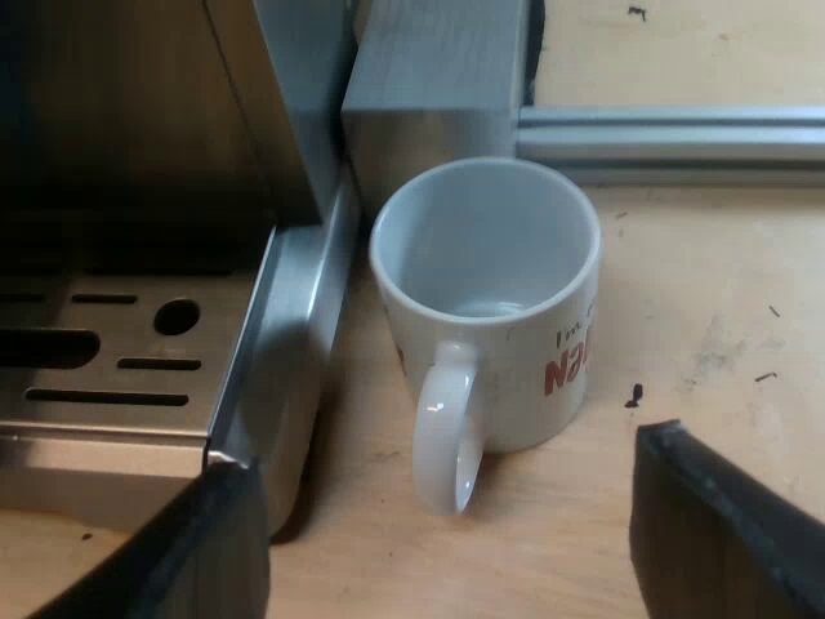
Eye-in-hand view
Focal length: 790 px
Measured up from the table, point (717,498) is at 21.0 centimeters.
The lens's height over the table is 29.6 centimeters.
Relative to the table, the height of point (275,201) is 6.7 centimeters.
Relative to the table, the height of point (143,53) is 14.1 centimeters.
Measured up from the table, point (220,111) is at 11.5 centimeters.
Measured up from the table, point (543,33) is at 0.0 centimeters.
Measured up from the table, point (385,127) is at 7.0 centimeters.
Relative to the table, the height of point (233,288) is 5.7 centimeters.
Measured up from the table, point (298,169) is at 8.4 centimeters.
